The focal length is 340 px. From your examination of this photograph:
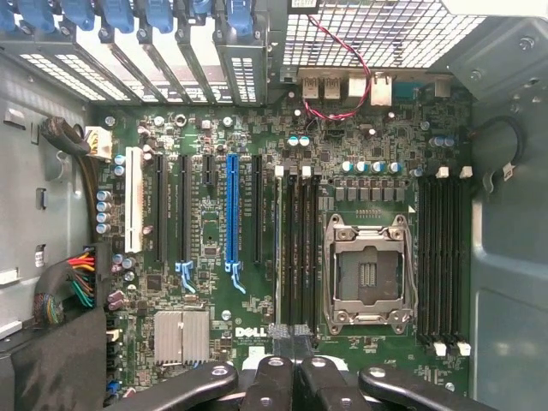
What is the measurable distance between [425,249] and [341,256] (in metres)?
0.07

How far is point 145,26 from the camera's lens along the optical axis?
0.581ft

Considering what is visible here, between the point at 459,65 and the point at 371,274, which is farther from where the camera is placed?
the point at 371,274

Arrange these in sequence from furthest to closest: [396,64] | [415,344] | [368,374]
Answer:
[415,344]
[396,64]
[368,374]

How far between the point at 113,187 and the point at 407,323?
278 mm

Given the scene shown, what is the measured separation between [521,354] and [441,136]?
0.581 feet

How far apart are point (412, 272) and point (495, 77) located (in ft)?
0.52

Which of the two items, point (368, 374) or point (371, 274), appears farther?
point (371, 274)

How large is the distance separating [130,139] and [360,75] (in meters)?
0.20

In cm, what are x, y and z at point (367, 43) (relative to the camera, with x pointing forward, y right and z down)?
(21.8, 6.2, -10.8)

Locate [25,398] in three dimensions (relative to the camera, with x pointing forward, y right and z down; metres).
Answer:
(0.176, -0.131, 0.100)

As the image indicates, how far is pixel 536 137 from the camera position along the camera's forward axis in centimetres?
22.7

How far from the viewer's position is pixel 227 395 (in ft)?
0.27

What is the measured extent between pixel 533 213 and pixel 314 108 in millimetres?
180

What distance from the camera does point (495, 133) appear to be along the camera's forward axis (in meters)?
0.26

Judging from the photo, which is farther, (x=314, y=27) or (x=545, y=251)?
(x=545, y=251)

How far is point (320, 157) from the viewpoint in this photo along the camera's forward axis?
0.29 metres

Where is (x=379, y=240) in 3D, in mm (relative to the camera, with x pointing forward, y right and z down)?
(283, 89, 26)

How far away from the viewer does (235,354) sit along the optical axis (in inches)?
11.37

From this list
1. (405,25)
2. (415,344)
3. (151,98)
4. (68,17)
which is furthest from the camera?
(415,344)

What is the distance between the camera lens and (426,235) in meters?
0.29

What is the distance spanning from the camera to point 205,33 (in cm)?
18.1

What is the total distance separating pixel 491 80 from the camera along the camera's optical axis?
22.1cm
